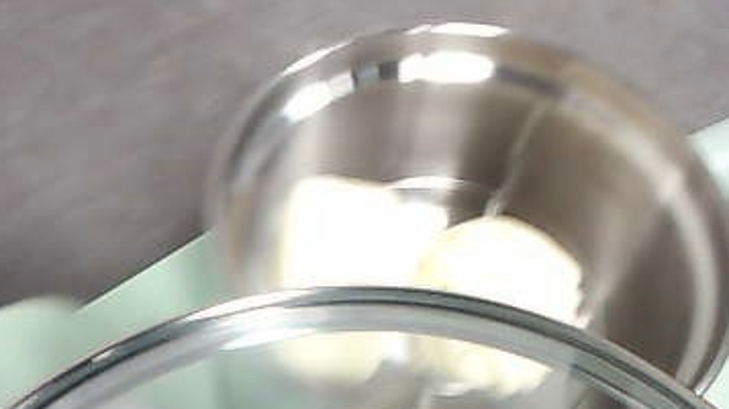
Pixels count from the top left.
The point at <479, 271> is 4.0 in above the table.
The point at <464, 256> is 4.0 in above the table.
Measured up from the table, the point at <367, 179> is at 4.3 in.
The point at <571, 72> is 5.5 in above the table.
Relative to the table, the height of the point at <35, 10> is 0.0 in.
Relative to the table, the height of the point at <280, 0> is 0.0 in.
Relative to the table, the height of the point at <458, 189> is 3.9 in.
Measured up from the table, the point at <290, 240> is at 4.5 in.
